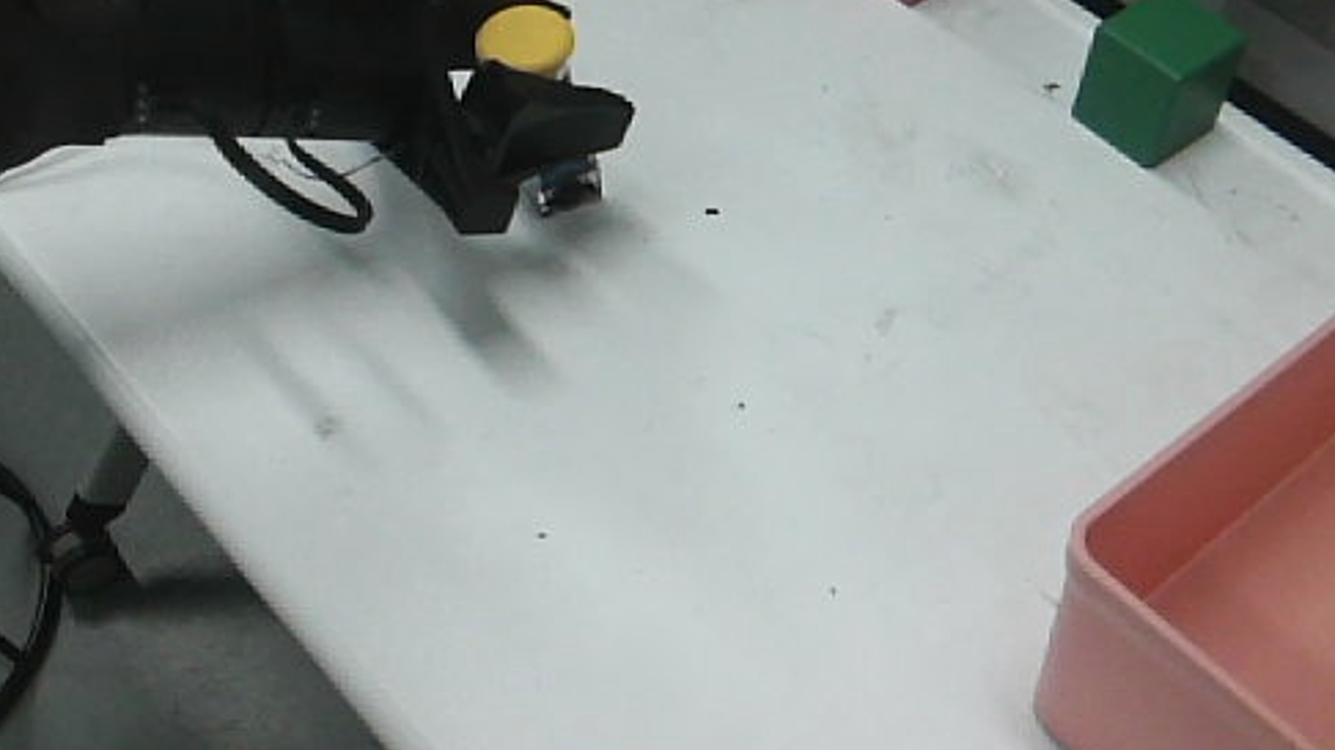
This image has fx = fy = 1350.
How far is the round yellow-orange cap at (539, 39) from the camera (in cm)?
50.8
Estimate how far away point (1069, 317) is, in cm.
56.2
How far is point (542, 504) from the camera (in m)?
0.495
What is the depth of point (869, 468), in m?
0.514
